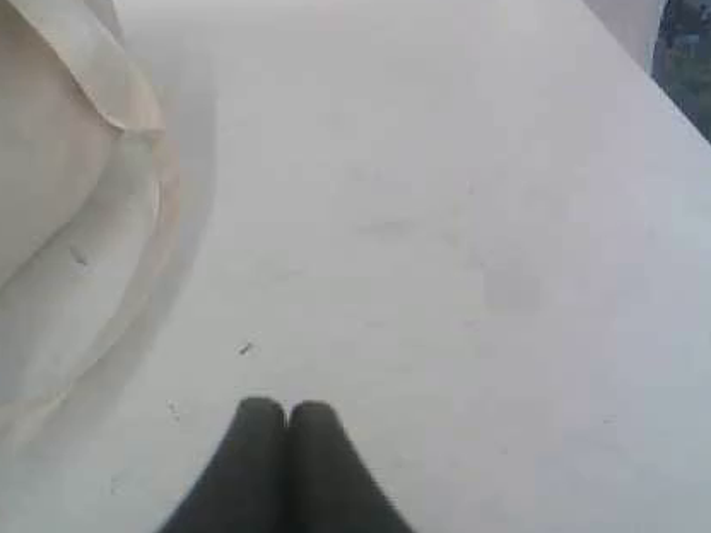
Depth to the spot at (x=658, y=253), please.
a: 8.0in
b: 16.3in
b: 16.3in

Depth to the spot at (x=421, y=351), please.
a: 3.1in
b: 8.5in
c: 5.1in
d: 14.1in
d: 14.1in

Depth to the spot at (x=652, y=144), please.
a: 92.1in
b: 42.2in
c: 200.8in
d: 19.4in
d: 19.4in

